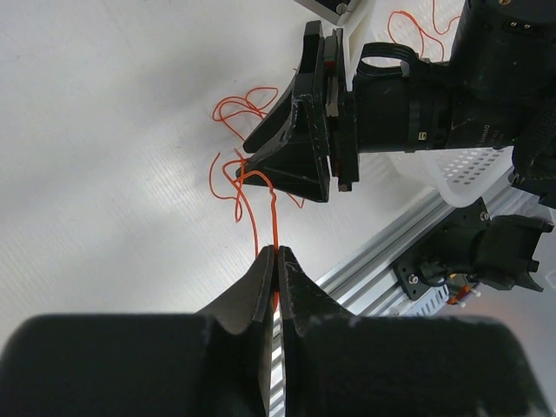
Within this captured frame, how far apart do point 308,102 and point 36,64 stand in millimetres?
274

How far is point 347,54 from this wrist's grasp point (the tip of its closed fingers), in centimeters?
12.2

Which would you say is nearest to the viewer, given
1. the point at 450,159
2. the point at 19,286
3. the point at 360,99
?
the point at 360,99

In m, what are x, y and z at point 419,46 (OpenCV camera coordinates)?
(0.196, -0.236, 0.476)

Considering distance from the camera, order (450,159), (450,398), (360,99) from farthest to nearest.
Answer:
1. (450,159)
2. (360,99)
3. (450,398)

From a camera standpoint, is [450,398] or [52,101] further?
[52,101]

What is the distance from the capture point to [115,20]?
32.9cm

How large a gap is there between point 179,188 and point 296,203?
0.14m

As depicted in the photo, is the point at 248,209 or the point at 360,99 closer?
the point at 360,99

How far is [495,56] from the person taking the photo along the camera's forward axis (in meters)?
0.16

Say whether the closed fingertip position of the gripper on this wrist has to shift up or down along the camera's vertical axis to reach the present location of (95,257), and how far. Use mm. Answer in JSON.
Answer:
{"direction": "down", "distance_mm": 26}

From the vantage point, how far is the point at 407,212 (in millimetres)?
489

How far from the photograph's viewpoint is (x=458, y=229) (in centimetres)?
48.7

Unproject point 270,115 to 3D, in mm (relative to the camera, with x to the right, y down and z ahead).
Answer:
(-8, -79, 275)

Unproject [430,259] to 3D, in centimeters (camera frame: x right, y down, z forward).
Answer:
(21.9, 6.6, 49.5)

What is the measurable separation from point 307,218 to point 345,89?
241 millimetres

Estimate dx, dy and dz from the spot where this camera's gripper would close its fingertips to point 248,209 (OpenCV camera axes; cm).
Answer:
(-3.4, -2.2, 24.2)

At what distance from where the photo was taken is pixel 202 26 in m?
0.36

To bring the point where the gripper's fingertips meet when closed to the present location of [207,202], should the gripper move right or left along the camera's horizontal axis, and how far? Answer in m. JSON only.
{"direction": "left", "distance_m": 0.078}

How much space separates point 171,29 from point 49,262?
261 mm

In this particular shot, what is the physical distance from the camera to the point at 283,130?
25.9cm

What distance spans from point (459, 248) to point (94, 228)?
1.470ft

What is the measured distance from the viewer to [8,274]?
0.30m

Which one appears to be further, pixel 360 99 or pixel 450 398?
pixel 360 99

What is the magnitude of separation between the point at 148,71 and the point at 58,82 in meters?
0.08

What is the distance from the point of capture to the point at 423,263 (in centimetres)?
49.1

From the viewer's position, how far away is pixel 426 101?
8.04 inches
